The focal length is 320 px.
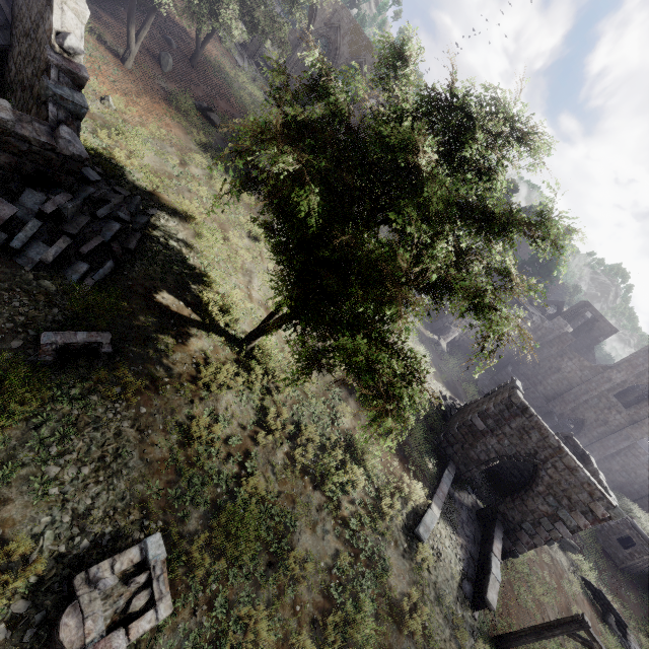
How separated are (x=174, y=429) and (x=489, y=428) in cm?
1399

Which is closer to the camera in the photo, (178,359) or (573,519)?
(178,359)

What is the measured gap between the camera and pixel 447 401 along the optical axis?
22.0m

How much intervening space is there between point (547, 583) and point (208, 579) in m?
19.4

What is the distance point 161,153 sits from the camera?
1460 centimetres

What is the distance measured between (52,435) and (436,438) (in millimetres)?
15678

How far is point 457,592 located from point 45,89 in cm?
1940

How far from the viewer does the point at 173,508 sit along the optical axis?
7.20 metres

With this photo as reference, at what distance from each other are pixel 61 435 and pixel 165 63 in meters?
21.0

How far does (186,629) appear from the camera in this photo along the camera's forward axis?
6.21 meters

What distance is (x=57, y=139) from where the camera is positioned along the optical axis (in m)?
8.01

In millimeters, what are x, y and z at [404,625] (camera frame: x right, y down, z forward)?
(2246, 8484, 9156)

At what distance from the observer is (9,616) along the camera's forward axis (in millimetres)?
4906

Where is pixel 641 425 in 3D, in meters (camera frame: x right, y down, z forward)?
(27.27, 8.68, 27.92)

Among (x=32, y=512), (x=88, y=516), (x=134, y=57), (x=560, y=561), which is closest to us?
(x=32, y=512)

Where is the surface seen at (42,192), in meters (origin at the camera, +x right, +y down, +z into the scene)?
(-7.28, -3.41, 8.37)

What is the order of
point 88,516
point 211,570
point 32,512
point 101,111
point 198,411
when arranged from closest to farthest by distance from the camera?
point 32,512 < point 88,516 < point 211,570 < point 198,411 < point 101,111

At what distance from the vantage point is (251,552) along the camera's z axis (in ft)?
25.8

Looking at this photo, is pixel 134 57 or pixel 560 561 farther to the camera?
pixel 560 561

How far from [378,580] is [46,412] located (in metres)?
9.80

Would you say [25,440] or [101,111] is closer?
[25,440]

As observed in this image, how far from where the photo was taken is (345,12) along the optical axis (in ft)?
106

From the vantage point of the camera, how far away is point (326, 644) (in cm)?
780
